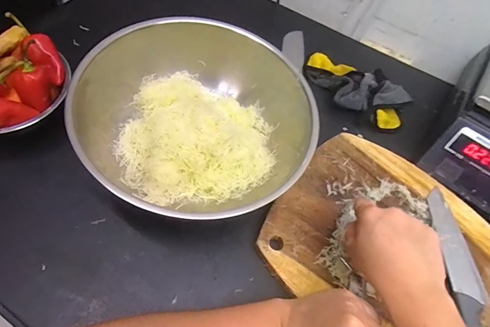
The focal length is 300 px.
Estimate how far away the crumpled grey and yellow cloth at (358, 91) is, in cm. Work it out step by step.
Edges: (304, 65), (400, 118)
True size ≈ 20.2 cm
Apparent size = √((400 - 304)² + (118 - 65)²) = 110 px
Distance from the camera = focal length · true size / apparent size = 300 · 20.2 / 110 = 55.1 cm
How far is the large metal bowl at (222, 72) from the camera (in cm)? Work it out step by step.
Edges: (63, 118), (319, 118)
True size ≈ 36.4 cm
Apparent size = 319 - 63 = 256 px
Distance from the camera = focal length · true size / apparent size = 300 · 36.4 / 256 = 42.7 cm
